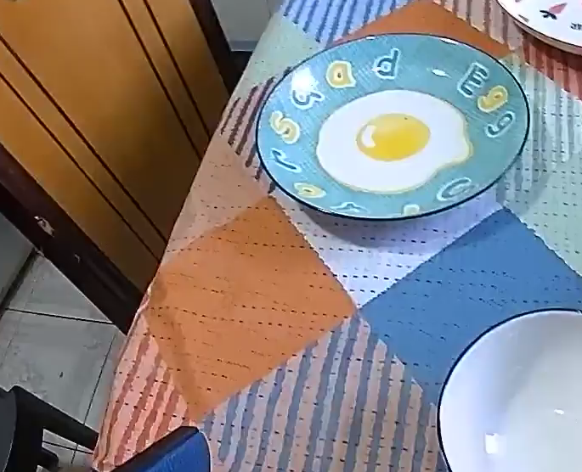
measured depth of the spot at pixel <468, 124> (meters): 0.458
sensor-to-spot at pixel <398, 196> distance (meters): 0.430
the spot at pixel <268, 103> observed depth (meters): 0.477
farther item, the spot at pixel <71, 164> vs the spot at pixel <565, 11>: spot at pixel <71, 164>
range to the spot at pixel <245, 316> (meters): 0.404
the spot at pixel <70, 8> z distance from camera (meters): 0.600
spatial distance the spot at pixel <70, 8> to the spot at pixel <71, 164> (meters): 0.162
